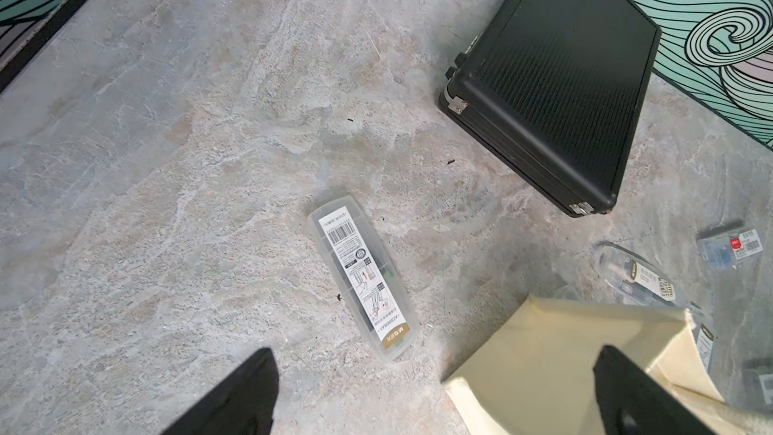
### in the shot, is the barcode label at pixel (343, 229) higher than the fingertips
Yes.

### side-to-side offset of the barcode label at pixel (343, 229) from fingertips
Lining my fingers up with the barcode label at pixel (343, 229) takes a sideways move of 7.7 centimeters left.

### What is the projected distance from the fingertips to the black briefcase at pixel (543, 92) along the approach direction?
Ignoring sideways offset, the black briefcase at pixel (543, 92) is ahead of the fingertips along the tool axis by 28.1 centimeters.

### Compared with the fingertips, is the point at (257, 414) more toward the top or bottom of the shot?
The point at (257, 414) is nearer the bottom of the shot than the fingertips.

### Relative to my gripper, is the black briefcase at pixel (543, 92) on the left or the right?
To grasp the black briefcase at pixel (543, 92), the jaws have to slide right.

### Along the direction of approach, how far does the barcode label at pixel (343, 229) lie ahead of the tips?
To be level with the barcode label at pixel (343, 229), the gripper must still advance 16.2 centimeters.

